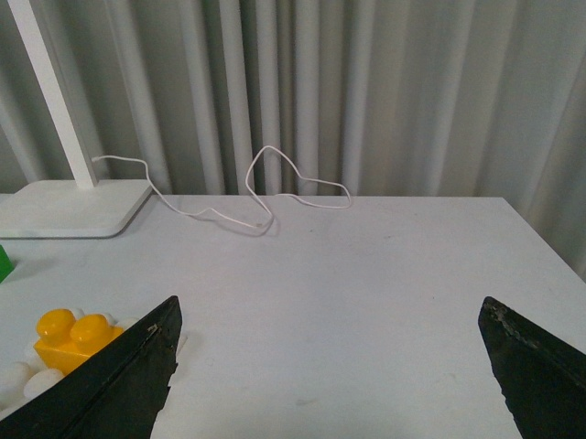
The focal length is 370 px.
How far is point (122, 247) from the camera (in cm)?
47.9
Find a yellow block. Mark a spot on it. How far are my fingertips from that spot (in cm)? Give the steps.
Where the fingertips would meet: at (321, 305), depth ≈ 10.0 cm
Yellow block: at (68, 342), depth ≈ 28.6 cm
Ahead = object depth − fingertip depth = 28.6 − 10.0 = 18.6 cm
Right of the fingertips ≈ -18.6 cm
Down from the fingertips ≈ 7.2 cm
Straight-line distance = √(ahead² + right² + down²) = √(18.6² + (-18.6)² + 7.2²) = 27.3 cm
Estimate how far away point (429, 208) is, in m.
0.560
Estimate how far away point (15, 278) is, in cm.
42.7
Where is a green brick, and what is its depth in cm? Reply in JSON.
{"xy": [6, 267], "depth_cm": 43.3}
